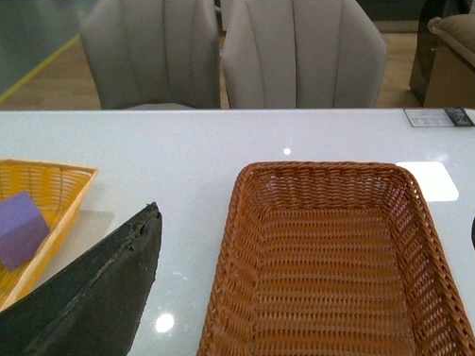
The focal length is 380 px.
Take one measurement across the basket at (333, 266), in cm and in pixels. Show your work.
Actual size ~ 24.8 cm
Opposite edges: (219, 259), (445, 259)
Size in pixels = 445 - 219 = 226 px
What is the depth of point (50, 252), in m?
0.440
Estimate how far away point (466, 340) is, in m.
0.333
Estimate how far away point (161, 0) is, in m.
1.111
